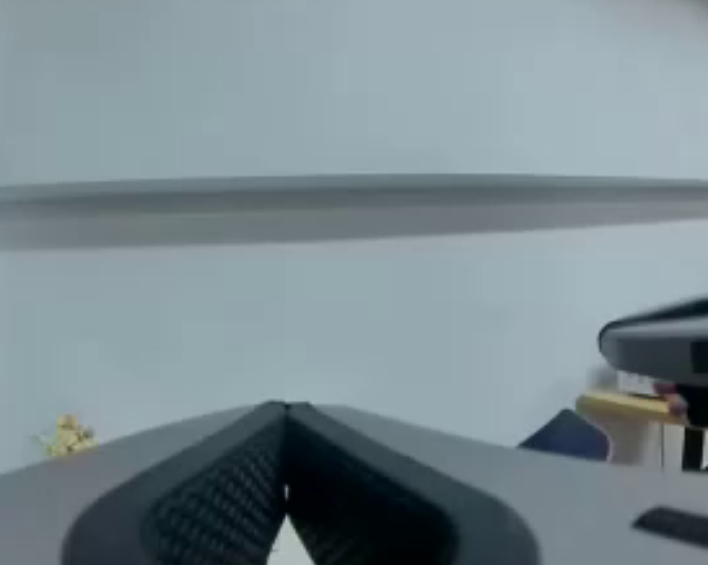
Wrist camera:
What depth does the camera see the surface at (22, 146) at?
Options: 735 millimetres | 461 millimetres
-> 735 millimetres
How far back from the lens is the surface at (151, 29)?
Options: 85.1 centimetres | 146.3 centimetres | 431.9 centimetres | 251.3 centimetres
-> 85.1 centimetres
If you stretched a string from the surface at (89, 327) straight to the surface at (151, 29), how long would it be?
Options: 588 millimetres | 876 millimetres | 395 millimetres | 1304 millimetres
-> 876 millimetres
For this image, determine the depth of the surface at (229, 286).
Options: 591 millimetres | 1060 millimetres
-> 1060 millimetres
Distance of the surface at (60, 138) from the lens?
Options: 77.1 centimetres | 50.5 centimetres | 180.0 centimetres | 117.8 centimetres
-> 77.1 centimetres
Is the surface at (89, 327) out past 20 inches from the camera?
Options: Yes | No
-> Yes
